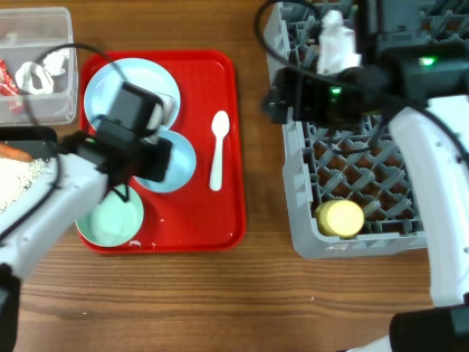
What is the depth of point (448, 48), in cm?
46.2
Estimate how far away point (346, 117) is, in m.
0.601
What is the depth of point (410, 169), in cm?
47.3
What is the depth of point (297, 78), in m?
0.615
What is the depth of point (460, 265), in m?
0.413
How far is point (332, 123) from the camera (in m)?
0.634
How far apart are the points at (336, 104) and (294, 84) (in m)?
0.062
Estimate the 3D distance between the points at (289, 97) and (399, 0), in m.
0.164
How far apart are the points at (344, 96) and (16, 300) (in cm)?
41.8
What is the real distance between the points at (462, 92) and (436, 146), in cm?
5.8
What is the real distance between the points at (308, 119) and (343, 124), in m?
0.053
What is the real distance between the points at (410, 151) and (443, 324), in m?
0.155
